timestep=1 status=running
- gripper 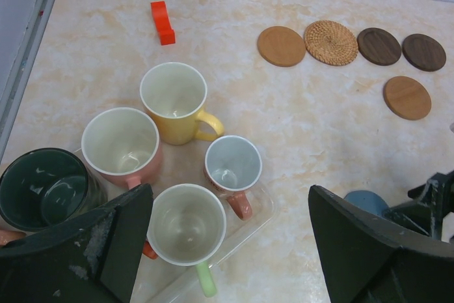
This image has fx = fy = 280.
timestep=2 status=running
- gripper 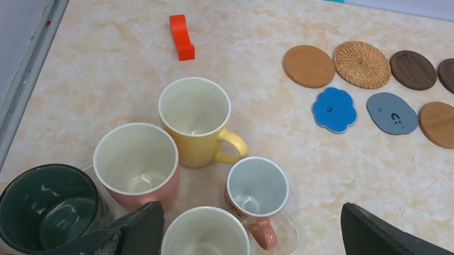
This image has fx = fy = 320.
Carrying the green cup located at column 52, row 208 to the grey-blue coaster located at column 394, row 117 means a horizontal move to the right in the frame.
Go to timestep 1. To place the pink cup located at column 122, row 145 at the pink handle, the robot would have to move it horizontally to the right in the image.
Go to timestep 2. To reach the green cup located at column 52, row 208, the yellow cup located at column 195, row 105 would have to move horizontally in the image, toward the left.
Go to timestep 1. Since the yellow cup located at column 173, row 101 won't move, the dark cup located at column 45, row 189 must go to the right in the image to meet it.
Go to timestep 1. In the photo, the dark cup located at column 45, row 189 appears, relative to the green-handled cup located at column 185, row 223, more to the left.
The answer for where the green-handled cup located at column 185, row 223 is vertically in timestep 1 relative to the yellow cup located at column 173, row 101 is down.
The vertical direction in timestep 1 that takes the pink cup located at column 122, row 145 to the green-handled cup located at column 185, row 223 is down.
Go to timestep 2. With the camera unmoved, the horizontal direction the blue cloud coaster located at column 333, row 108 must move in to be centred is left.
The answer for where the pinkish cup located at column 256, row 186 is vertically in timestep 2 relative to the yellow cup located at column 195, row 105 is down.
